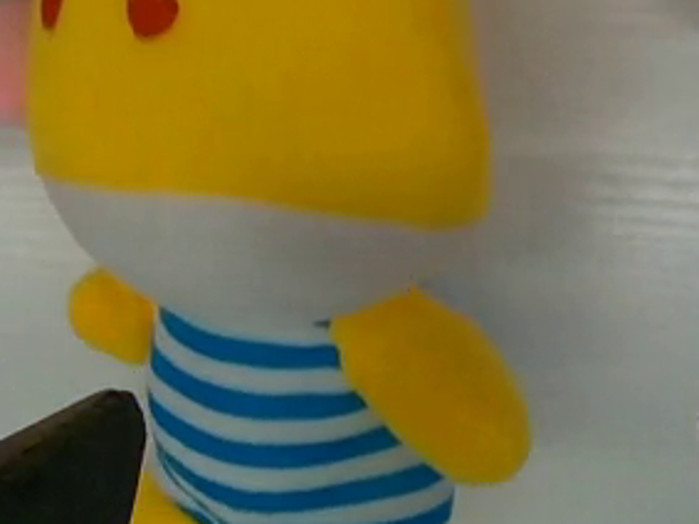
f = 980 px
The depth at the spot at pixel (586, 300) is 27.7 centimeters.
Looking at the spot at pixel (161, 275) and the spot at pixel (124, 374), the one further back is the spot at pixel (124, 374).
The spot at pixel (482, 478) lies at roughly 19.8 centimeters from the camera.
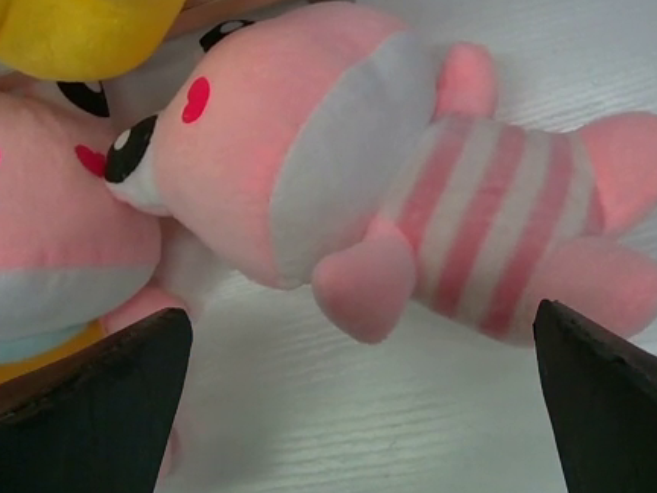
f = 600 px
The depth at the spot at pixel (510, 117) is 25.4 centimeters.
Looking at the spot at pixel (485, 189) and the spot at pixel (575, 40), the one further back is the spot at pixel (575, 40).
The spot at pixel (183, 189) lies at roughly 20.2 centimeters from the camera.
